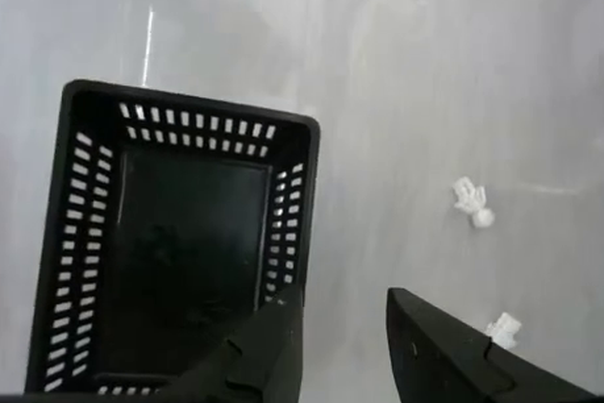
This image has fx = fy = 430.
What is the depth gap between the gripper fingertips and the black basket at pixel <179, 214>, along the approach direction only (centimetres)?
12.8
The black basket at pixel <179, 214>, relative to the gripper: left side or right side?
left
